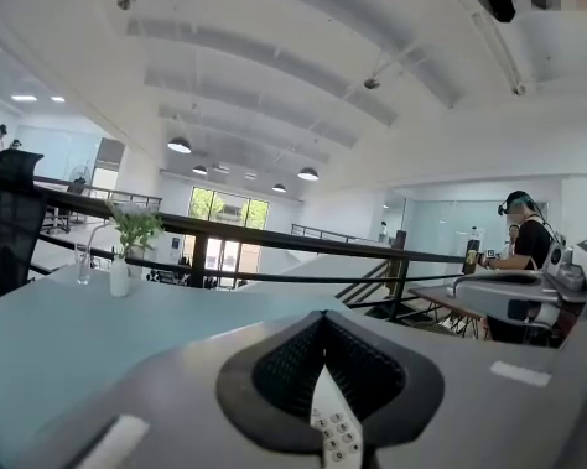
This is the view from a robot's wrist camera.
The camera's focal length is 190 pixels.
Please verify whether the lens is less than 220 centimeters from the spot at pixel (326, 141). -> no
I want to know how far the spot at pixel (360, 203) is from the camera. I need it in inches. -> approx. 172.3 inches
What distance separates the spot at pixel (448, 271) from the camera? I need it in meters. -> approx. 3.185 meters
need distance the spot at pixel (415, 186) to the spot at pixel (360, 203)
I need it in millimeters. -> approx. 1523 millimeters
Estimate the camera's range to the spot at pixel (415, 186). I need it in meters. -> approx. 2.996 meters
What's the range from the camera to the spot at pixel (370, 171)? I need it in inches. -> approx. 155.9 inches
